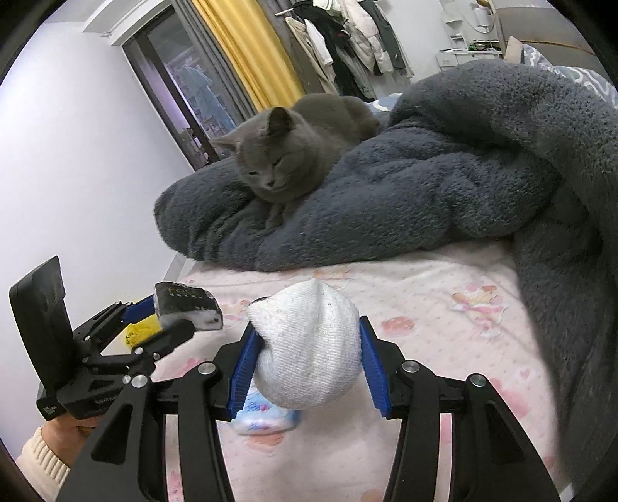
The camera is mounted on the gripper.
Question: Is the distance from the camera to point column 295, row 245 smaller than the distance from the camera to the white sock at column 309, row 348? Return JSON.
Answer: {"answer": false}

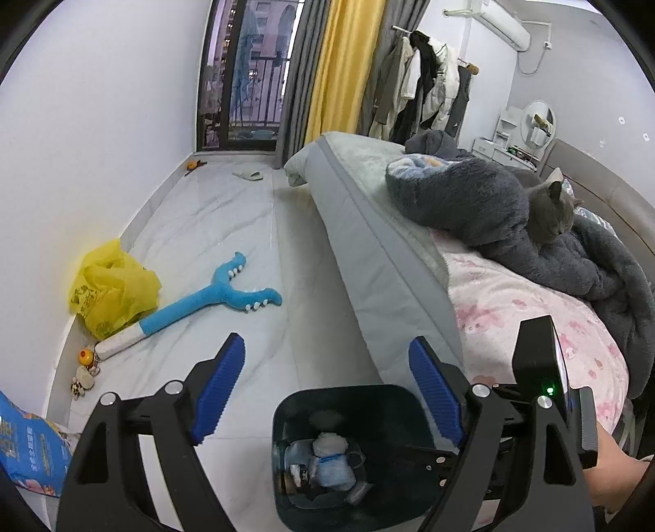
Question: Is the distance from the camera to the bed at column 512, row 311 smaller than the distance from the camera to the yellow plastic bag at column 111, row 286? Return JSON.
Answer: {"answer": true}

